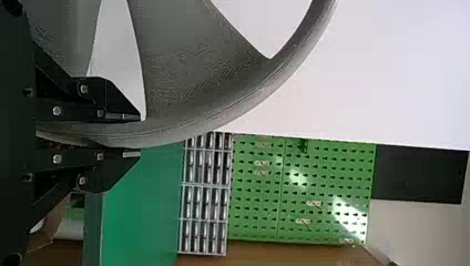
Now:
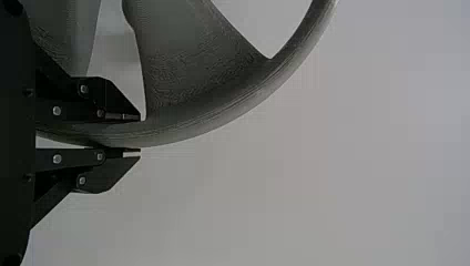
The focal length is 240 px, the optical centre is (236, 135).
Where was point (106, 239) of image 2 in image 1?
hidden
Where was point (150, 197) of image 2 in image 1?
hidden
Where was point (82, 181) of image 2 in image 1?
on the gripper
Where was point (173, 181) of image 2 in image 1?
hidden
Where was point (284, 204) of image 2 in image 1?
[318, 79]
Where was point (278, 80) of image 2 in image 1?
moved
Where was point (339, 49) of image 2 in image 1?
out of view
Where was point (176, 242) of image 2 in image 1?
hidden
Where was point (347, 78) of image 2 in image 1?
out of view
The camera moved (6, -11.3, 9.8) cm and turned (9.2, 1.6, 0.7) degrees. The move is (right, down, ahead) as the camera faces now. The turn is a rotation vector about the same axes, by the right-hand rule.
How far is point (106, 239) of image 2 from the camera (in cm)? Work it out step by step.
In image 1: hidden, so can't triangulate
Estimated depth: about 27.6 cm
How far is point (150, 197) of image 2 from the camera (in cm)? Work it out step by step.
In image 1: hidden, so can't triangulate
Estimated depth: about 28.4 cm
